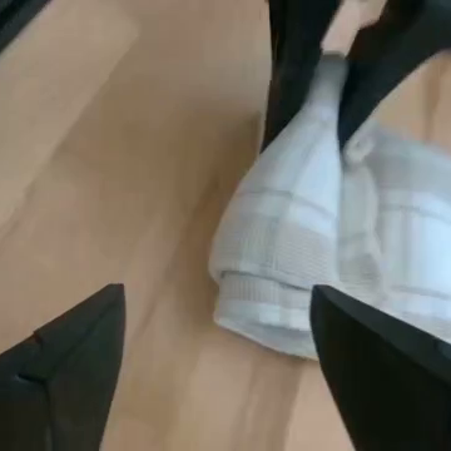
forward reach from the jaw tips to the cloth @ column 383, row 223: 10.6 cm
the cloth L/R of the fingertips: right
